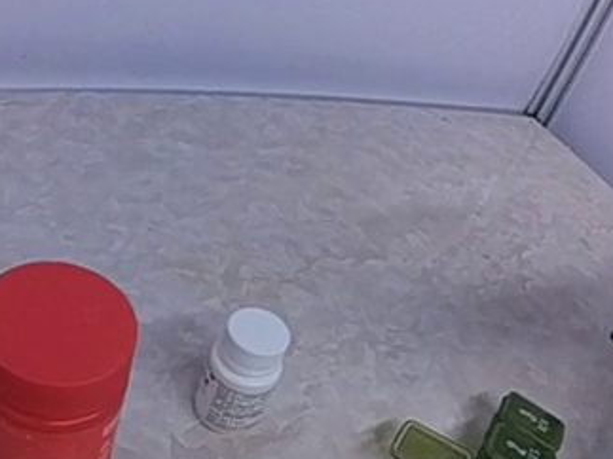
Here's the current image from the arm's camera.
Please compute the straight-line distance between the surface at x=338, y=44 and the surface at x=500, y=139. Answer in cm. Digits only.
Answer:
22.5
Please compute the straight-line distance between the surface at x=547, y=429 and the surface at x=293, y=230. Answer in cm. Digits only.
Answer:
21.5
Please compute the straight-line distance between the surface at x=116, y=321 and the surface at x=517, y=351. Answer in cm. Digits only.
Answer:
32.0
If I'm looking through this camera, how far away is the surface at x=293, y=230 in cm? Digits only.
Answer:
46.3
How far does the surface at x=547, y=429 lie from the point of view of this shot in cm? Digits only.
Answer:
35.0
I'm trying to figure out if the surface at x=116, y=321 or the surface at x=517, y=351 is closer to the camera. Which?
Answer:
surface at x=116, y=321
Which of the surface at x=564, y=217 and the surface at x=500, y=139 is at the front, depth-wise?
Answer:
surface at x=564, y=217
